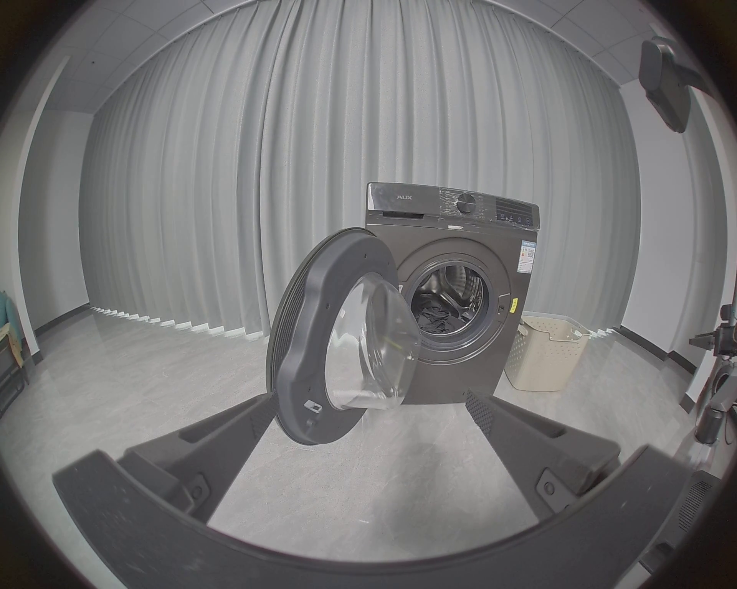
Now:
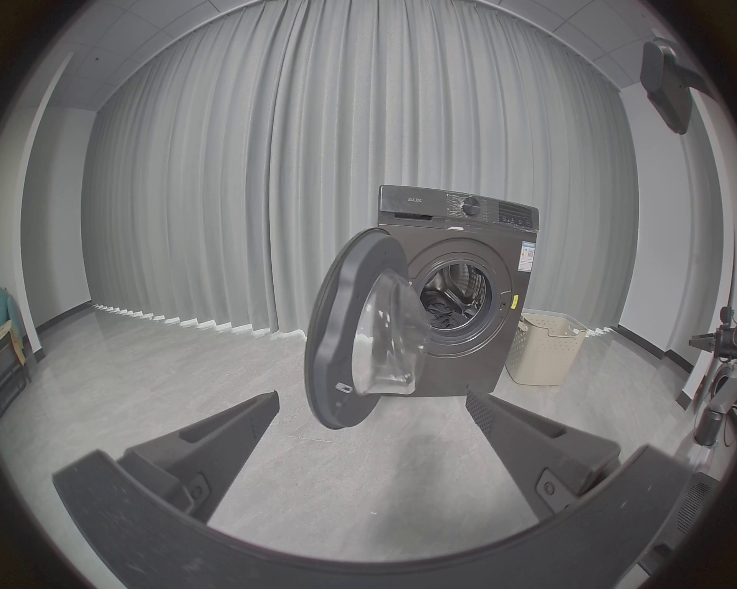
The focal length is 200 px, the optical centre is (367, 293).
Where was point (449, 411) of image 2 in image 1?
[444, 420]
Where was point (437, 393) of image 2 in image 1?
[431, 401]
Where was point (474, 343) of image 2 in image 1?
[470, 348]
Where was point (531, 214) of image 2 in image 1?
[531, 212]
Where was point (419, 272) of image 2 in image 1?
[410, 275]
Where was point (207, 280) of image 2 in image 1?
[200, 283]
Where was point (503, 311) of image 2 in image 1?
[501, 315]
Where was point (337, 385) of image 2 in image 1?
[307, 404]
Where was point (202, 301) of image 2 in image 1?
[195, 304]
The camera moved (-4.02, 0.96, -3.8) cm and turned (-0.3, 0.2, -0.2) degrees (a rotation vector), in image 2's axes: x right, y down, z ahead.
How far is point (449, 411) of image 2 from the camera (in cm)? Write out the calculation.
In image 1: (444, 420)
Lens distortion: too large to triangulate
Estimated depth ≈ 73.9 cm
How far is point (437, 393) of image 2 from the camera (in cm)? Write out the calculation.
In image 1: (431, 401)
Lens distortion: too large to triangulate
Estimated depth ≈ 80.3 cm
